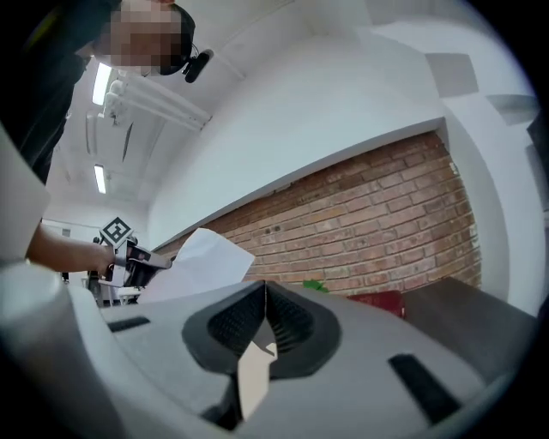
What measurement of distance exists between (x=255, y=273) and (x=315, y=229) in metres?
0.498

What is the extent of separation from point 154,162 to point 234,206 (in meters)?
2.786

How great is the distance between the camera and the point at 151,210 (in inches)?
117.37

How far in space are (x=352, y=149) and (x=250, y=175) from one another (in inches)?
22.86

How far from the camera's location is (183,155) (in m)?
1.757

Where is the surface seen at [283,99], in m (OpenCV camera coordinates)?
(0.103, -0.852, 0.723)

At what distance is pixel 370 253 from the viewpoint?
0.503m

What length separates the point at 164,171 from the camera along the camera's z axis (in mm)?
2487

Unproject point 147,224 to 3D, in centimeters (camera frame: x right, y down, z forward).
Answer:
(-376.2, 12.4, 318.7)

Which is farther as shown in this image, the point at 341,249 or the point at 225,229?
the point at 225,229

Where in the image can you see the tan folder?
(254, 373)

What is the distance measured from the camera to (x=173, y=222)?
1559mm

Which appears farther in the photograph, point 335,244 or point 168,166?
point 168,166

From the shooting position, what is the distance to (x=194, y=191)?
49.52 inches

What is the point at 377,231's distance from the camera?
0.499 m

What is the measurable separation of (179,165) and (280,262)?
2127 mm

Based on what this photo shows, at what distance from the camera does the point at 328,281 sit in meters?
0.589

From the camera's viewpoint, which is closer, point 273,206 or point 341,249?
point 341,249
